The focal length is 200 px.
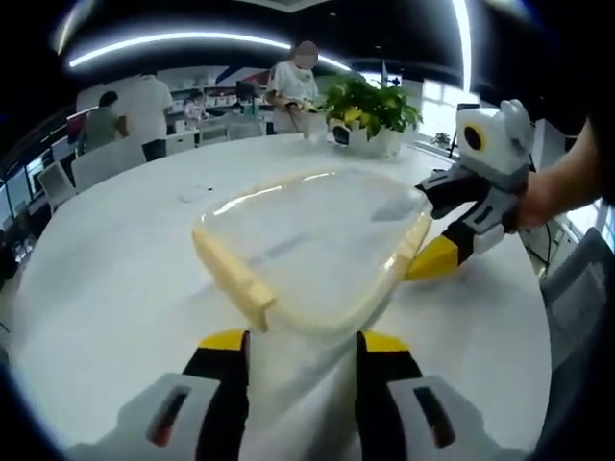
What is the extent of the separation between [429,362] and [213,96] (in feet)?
19.814

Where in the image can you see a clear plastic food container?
(317, 245)

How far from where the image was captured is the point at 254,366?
0.342ft

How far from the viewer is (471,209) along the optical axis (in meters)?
0.130

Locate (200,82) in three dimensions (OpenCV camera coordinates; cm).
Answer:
(-271.5, -405.0, 357.1)

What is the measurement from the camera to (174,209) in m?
0.267

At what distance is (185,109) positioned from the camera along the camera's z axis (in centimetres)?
292.5

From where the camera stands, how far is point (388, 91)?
496mm

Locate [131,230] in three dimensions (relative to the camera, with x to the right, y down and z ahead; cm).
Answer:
(-25.6, -1.1, 21.7)

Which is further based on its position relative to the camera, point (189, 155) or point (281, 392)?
point (189, 155)

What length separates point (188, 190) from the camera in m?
0.330

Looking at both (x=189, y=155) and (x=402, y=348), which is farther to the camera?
(x=189, y=155)

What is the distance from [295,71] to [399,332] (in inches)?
70.64

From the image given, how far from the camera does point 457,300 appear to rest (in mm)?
148

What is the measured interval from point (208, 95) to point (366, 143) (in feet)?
18.042

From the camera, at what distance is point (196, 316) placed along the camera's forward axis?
0.130m

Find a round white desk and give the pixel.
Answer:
(106, 288)

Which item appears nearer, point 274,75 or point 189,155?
point 189,155
